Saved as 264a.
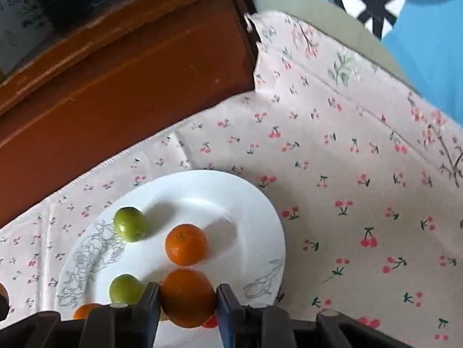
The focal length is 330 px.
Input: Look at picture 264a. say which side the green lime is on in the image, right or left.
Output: left
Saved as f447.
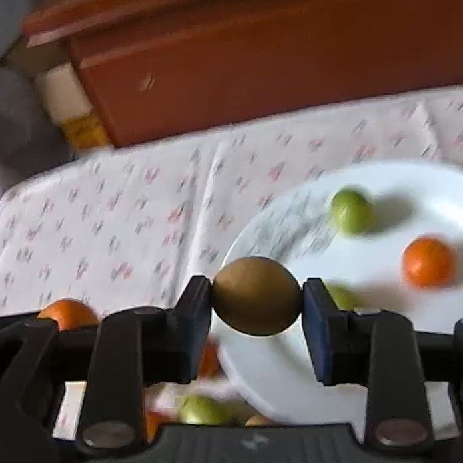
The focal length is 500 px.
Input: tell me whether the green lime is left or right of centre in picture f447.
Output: right
